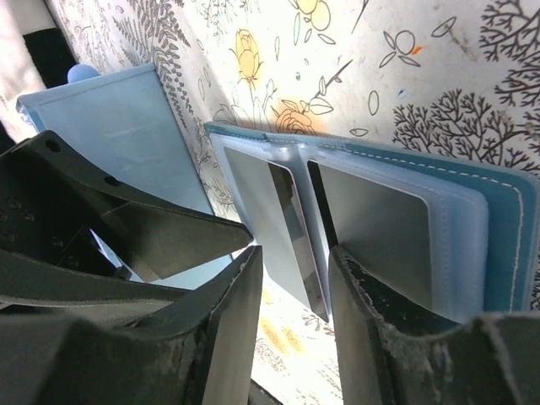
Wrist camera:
- the point at <261, 180> or the point at <110, 245> nearer camera: The point at <261, 180>.
- more distant: the point at <420, 180> or the point at <149, 289>: The point at <149, 289>.
- distance from camera to the point at <332, 240>: 0.14 meters.
- distance camera to the point at <539, 170>: 0.07 meters.
- range to the point at <310, 184>: 0.14 meters.
- dist the point at <332, 240> to the point at <261, 180>: 0.04 meters.
- 3D dist the point at <149, 289> to the point at <110, 245>: 0.07 meters.
